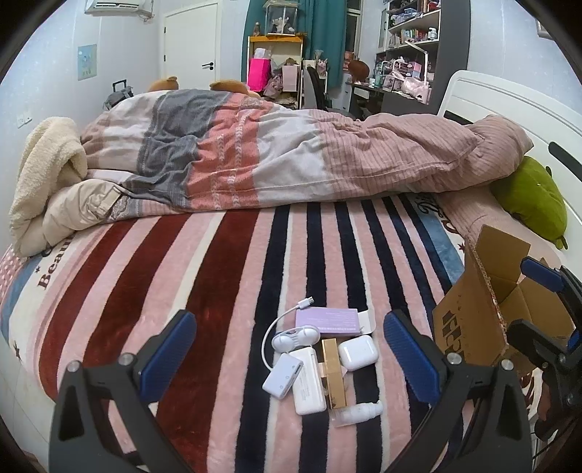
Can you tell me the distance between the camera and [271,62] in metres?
1.84

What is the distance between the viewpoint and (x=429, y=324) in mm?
293

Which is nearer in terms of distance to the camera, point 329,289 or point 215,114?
point 329,289

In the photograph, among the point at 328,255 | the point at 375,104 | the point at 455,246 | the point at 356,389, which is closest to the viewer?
the point at 356,389

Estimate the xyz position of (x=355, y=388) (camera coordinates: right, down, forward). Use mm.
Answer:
(82, 176, 228)

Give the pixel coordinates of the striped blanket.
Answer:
(49, 271)

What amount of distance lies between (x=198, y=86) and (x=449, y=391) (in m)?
3.30

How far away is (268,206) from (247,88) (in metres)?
0.49

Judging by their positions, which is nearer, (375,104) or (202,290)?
(202,290)

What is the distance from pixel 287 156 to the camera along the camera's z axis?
45.2cm

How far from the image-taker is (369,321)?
287mm

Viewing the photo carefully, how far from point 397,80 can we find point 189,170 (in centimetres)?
153.4

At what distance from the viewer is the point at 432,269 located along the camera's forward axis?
1.249 feet

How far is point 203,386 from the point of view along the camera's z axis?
0.21 metres

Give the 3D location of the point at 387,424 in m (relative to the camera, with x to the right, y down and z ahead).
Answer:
(0.118, 0.217, 0.187)

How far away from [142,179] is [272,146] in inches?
12.75

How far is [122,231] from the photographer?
15.22 inches

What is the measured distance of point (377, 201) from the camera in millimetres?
550
